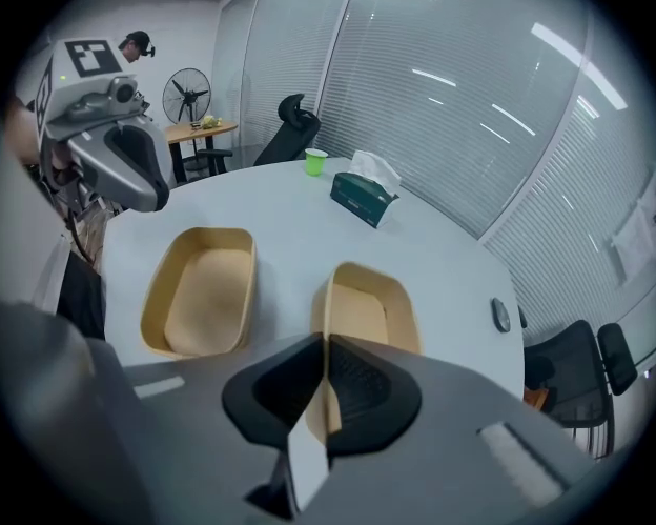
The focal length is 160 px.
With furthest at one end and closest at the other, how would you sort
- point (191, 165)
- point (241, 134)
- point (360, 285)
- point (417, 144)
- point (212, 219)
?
point (191, 165) > point (241, 134) > point (417, 144) > point (212, 219) > point (360, 285)

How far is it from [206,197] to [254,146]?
4.486 feet

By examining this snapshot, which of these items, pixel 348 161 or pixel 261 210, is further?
pixel 348 161

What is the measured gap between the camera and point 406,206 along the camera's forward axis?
0.52 m

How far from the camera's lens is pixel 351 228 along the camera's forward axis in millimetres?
353

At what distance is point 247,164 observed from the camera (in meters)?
1.44

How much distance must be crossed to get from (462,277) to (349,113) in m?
0.90

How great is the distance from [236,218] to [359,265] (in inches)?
10.73

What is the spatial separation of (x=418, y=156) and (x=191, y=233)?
2.718 ft

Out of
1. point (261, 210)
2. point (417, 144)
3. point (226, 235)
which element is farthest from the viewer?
point (417, 144)

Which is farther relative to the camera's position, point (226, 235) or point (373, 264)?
point (373, 264)

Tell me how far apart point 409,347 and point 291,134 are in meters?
0.99

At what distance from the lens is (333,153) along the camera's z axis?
81.9 centimetres

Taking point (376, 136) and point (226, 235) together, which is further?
point (376, 136)

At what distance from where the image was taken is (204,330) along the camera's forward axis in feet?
0.48

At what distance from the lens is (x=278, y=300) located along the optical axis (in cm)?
21.3

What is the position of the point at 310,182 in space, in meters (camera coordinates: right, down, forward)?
(-0.054, -0.251, 0.463)

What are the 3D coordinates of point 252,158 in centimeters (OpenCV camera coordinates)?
(-75.7, -104.2, 132.8)

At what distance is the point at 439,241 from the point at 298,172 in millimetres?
517

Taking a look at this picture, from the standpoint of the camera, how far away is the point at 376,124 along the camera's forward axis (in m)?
0.59

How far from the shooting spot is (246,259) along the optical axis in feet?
0.70

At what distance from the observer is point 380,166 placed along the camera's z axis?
32.6 cm

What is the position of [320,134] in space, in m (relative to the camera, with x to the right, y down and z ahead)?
(-0.048, -0.776, 0.799)
